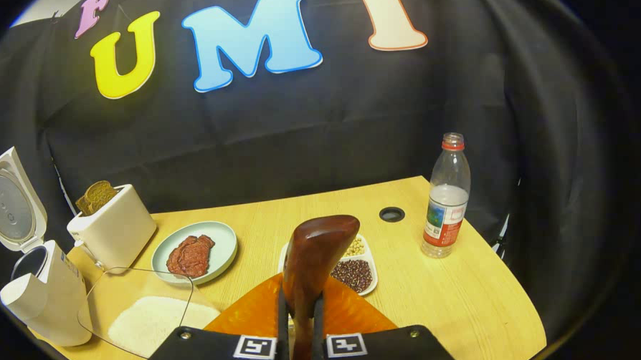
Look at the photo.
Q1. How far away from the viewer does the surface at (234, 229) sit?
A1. 0.508 m

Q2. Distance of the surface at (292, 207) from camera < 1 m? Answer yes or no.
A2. Yes

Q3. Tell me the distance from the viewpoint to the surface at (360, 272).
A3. 0.335 m

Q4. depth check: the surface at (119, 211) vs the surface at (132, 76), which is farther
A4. The surface at (132, 76)

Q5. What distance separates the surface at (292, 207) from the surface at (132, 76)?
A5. 0.670 m

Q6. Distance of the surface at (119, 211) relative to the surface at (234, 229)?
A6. 0.295 m

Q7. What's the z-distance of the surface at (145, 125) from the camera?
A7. 0.541 m

